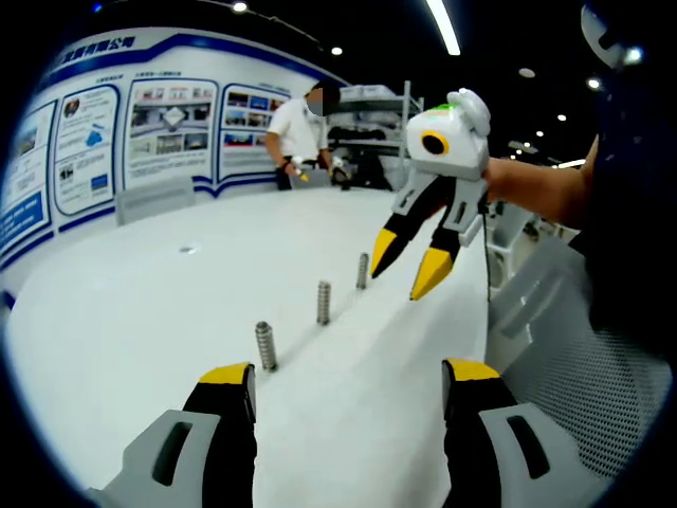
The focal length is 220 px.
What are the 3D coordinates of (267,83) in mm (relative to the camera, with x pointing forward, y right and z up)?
(1863, -881, 2024)

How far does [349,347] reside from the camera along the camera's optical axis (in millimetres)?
240

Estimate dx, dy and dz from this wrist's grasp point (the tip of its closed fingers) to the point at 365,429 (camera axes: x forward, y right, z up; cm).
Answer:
(3.4, 1.5, -8.5)

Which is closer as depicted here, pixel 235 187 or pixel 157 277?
pixel 157 277

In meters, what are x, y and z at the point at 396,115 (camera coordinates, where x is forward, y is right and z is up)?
(2.335, 0.652, 1.800)

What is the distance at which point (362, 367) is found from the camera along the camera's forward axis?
0.704ft

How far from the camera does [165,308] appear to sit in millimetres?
246

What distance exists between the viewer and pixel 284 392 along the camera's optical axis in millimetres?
177

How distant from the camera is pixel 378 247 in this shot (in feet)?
0.711

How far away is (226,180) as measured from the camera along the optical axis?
202.1cm

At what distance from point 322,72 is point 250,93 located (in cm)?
128.8

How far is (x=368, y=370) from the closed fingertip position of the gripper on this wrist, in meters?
0.114

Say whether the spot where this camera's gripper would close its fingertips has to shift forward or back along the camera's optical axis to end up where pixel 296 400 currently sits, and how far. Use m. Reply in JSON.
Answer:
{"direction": "forward", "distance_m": 0.056}

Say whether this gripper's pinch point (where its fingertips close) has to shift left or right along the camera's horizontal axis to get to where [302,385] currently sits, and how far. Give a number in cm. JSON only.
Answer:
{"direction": "left", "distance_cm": 4.4}

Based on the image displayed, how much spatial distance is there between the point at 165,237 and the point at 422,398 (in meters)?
0.698

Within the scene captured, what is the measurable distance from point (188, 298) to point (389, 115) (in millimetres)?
2921

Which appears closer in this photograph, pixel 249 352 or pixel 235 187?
pixel 249 352

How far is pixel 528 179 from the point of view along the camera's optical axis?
205 mm

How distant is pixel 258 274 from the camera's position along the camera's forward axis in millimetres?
370

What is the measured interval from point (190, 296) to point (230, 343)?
128mm

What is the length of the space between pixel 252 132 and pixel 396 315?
2525 mm

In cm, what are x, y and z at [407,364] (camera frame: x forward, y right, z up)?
(22.1, 7.0, -11.5)

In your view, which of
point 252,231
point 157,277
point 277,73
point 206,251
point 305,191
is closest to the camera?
point 157,277

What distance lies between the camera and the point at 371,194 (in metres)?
1.533

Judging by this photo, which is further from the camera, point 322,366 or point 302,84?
point 302,84

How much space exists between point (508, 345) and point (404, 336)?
15.6cm

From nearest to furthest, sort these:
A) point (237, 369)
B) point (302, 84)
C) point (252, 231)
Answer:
point (237, 369), point (252, 231), point (302, 84)
